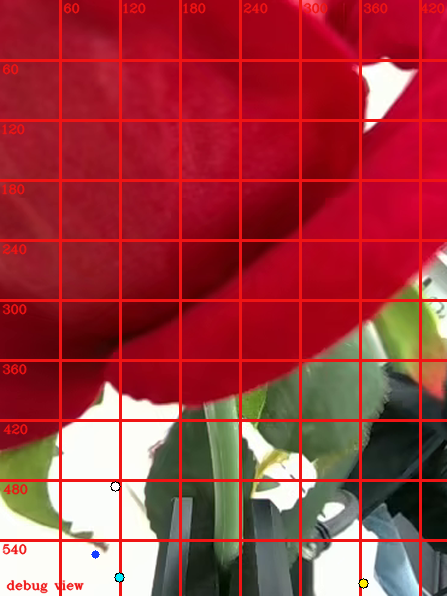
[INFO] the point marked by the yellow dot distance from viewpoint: 0.86 m
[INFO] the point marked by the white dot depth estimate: 0.64 m
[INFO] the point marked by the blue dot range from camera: 0.55 m
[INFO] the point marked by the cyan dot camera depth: 0.55 m
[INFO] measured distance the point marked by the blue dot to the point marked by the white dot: 0.10 m
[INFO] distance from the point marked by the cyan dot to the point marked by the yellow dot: 0.52 m
